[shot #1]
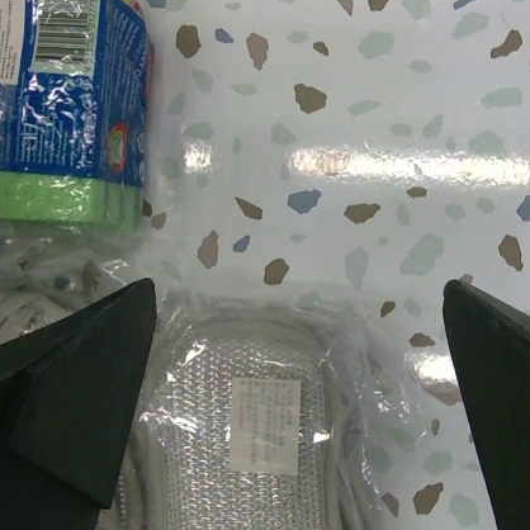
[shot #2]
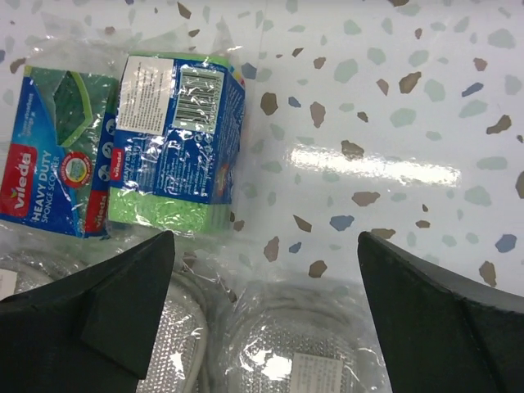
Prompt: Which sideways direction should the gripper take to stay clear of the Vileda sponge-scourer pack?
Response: right

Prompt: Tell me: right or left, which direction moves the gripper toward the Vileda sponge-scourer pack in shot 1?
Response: left

